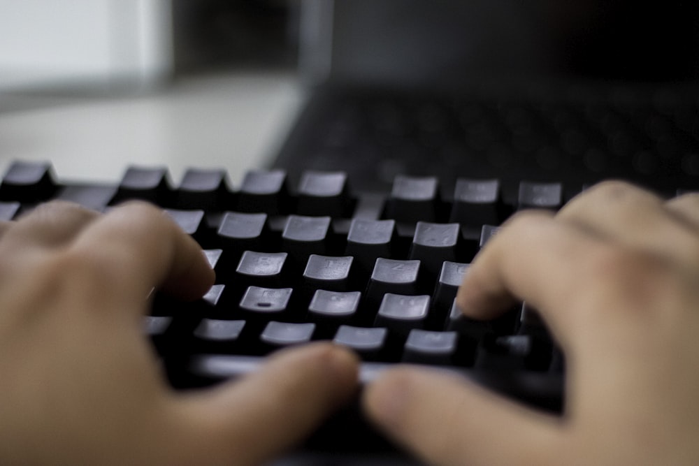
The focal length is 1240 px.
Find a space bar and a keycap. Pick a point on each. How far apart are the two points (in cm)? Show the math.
Space bar: pixel (498, 382), depth ≈ 31.4 cm
Keycap: pixel (513, 353), depth ≈ 32.6 cm
Offset across the image ≈ 0.8 cm
Depth offset = 32.6 − 31.4 = 1.2 cm
Straight-line distance = √(offset across the image² + depth offset²) = √(0.8² + 1.2²) = 1.4 cm
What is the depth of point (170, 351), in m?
0.337
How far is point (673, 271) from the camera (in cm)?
29.2
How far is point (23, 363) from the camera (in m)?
0.288
